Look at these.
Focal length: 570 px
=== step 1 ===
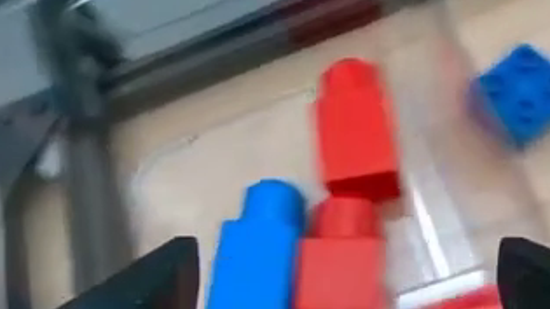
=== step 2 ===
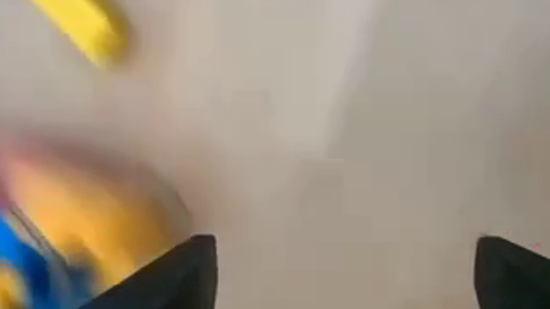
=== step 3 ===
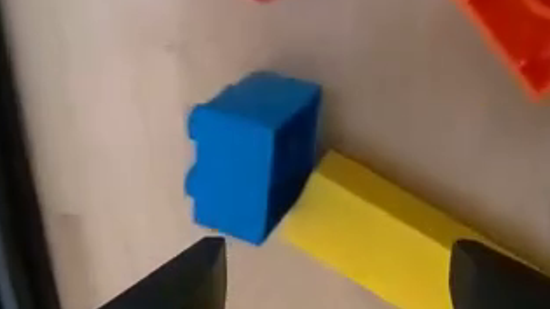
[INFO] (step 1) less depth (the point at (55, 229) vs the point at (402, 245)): The point at (402, 245)
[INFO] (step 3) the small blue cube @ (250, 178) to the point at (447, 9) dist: 0.06 m
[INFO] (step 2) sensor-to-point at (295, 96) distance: 0.27 m
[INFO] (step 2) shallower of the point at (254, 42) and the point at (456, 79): The point at (456, 79)
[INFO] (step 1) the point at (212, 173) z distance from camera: 0.28 m
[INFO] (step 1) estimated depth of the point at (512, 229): 0.23 m
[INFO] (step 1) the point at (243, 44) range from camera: 0.28 m
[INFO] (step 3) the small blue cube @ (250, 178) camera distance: 0.12 m
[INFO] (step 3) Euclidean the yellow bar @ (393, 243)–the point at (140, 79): 0.09 m
